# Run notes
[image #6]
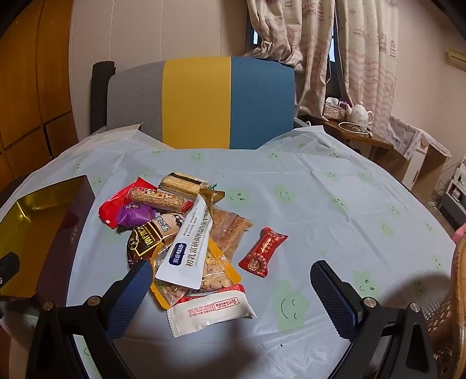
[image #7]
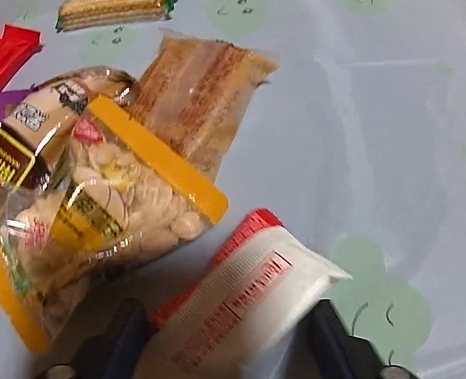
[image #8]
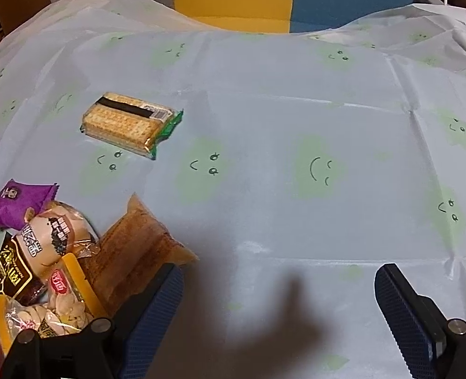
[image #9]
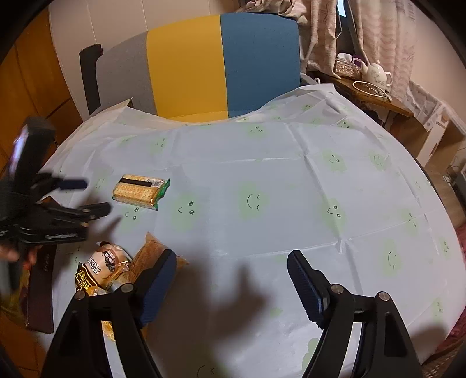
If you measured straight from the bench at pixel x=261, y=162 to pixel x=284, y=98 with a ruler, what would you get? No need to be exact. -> 560 millimetres
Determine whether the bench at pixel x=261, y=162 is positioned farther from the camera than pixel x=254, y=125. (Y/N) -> N
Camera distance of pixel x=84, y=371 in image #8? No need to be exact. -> 57 millimetres
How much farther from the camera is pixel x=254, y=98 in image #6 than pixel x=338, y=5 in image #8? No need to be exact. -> 266 millimetres
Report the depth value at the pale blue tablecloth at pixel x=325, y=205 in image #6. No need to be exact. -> 346 millimetres
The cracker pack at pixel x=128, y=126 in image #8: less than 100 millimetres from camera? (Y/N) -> N
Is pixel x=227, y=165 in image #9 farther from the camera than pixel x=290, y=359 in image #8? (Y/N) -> Y
